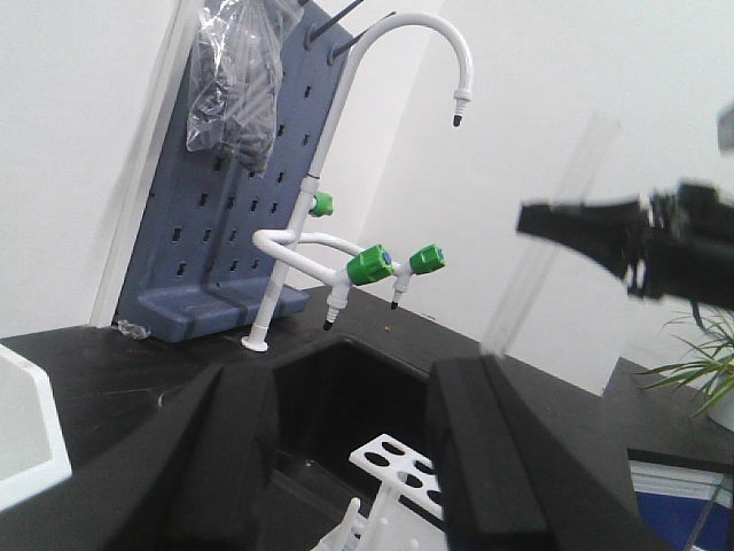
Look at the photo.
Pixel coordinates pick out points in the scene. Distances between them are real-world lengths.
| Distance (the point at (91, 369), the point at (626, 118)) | 1192 mm |
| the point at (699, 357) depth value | 1498 mm |
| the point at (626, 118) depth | 1279 mm |
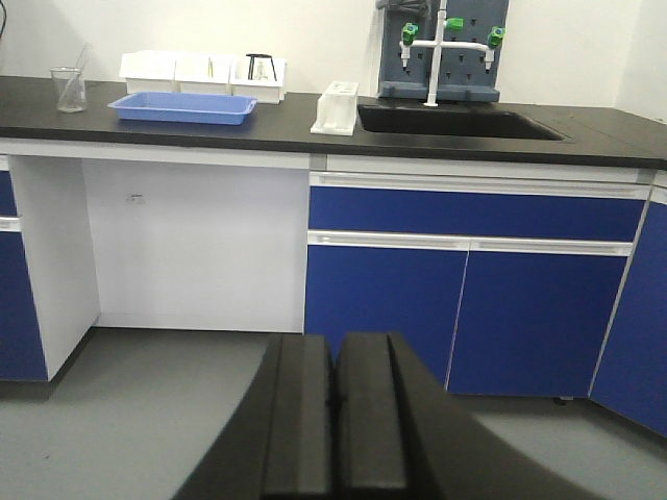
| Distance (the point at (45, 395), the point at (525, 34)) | 1833 mm |
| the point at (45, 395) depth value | 1441 mm |
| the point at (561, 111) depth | 1656 mm |
